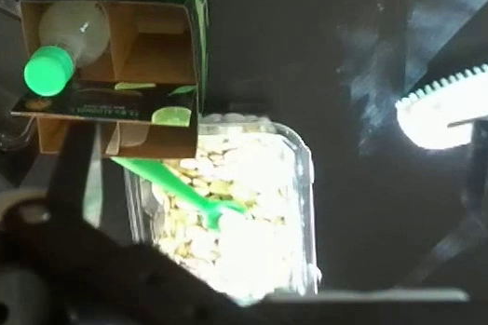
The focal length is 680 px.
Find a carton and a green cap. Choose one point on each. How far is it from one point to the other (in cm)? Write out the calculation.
Carton: pixel (135, 92), depth: about 43.9 cm
Green cap: pixel (52, 64), depth: about 40.0 cm
Difference in the image plane: about 5.1 cm
Depth difference = 43.9 - 40.0 = 3.9 cm
Distance = sqrt(difference in the image plane^2 + depth difference^2) = sqrt(5.1^2 + 3.9^2) = 6.4 cm
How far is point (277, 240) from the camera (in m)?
0.552
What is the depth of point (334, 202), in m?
0.594
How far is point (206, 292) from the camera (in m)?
0.088
